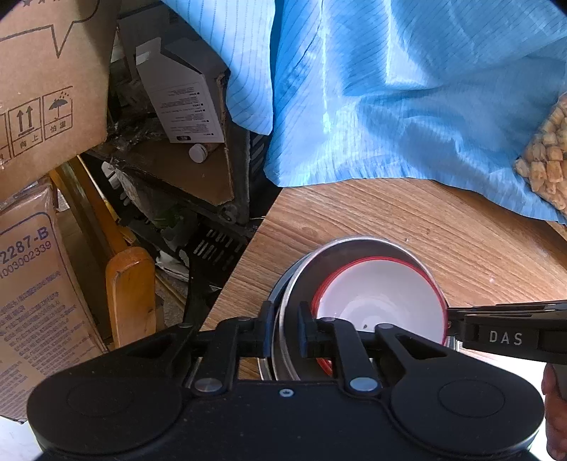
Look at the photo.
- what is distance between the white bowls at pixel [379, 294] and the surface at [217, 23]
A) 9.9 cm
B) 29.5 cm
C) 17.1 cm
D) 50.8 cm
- C) 17.1 cm
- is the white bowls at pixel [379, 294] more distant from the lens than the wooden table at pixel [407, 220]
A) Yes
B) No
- B) No
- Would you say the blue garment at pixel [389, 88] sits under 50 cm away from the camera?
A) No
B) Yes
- B) Yes
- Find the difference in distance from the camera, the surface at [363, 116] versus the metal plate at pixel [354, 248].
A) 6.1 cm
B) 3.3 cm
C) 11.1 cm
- C) 11.1 cm
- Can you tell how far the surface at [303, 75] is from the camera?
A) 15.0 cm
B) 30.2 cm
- A) 15.0 cm
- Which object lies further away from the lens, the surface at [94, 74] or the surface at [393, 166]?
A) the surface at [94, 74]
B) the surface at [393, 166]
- B) the surface at [393, 166]
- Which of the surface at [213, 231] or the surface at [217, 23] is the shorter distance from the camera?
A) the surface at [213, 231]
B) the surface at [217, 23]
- B) the surface at [217, 23]
